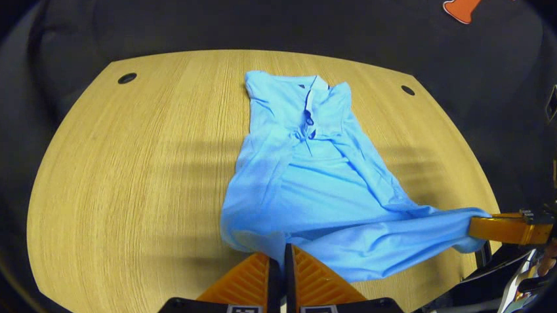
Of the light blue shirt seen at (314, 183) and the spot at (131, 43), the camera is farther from the spot at (131, 43).
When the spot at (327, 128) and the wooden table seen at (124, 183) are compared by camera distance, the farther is the spot at (327, 128).
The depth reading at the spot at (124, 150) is 29.5 cm.
